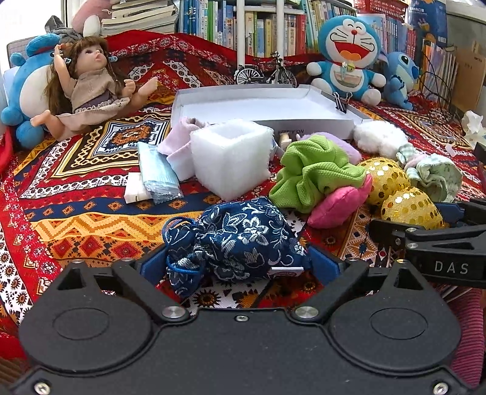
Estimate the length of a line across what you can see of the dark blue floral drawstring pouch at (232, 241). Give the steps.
Actual span ~ 5.1 cm
Edges: (223, 203), (242, 281)
Apparent span = sqrt((242 - 223)**2 + (281 - 203)**2) = 80 px
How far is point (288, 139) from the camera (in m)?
0.259
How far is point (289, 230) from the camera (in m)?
0.149
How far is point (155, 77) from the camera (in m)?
0.355
